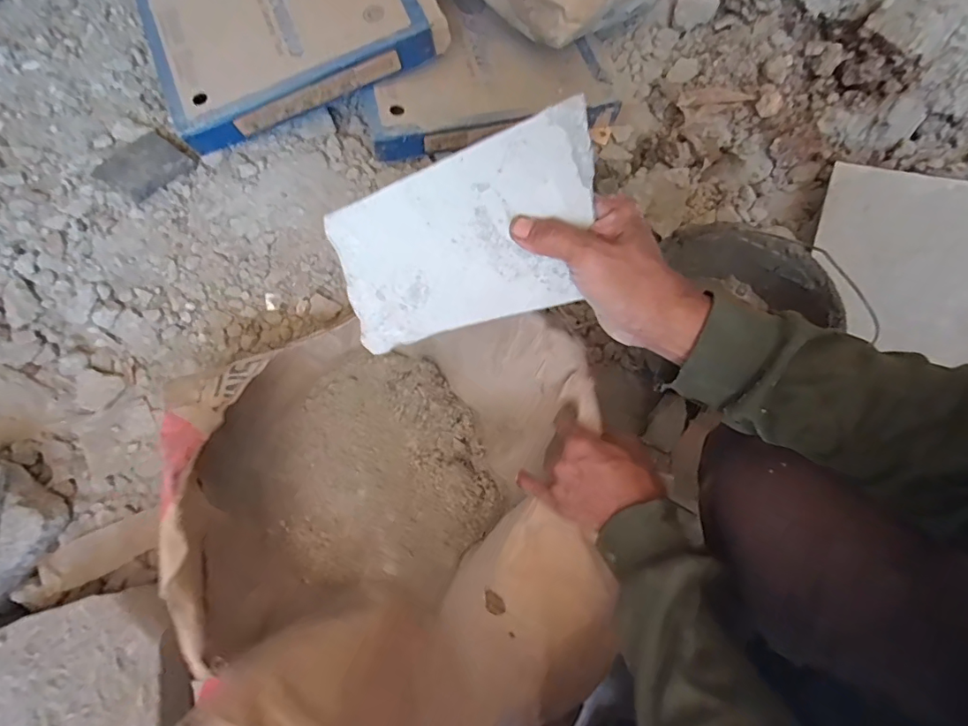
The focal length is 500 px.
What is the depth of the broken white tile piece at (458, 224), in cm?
37.4
